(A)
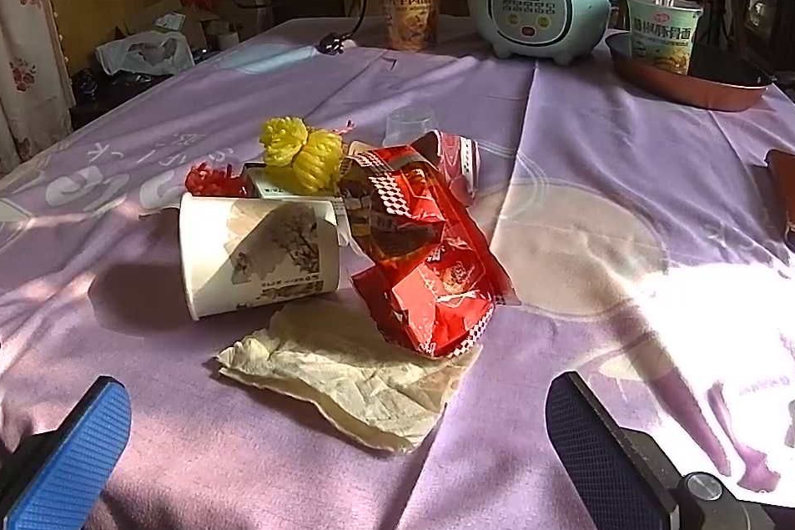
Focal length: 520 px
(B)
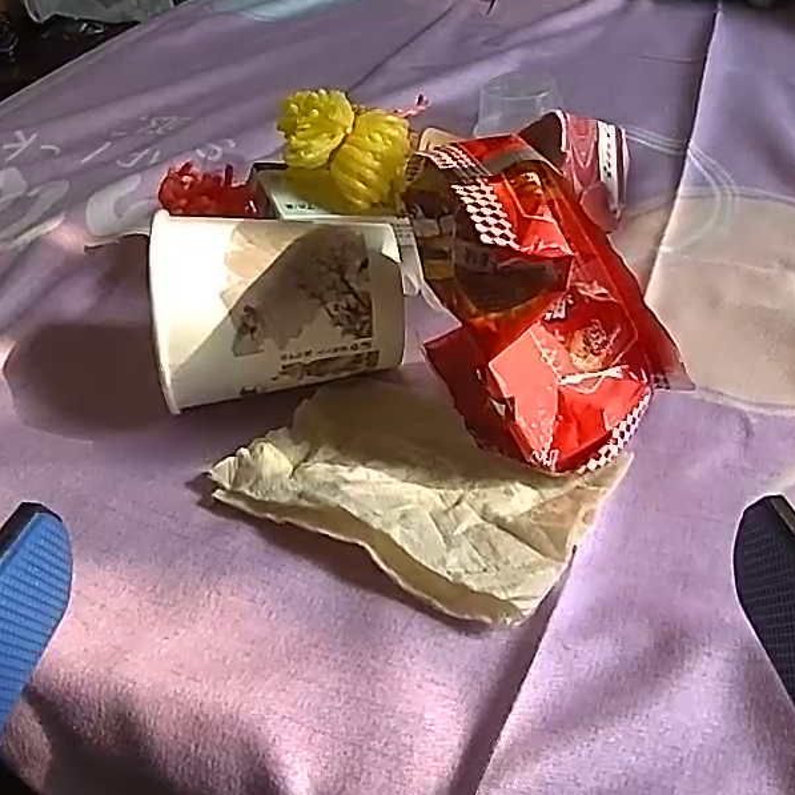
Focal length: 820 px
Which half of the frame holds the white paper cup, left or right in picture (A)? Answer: left
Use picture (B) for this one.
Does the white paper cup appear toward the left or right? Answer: left
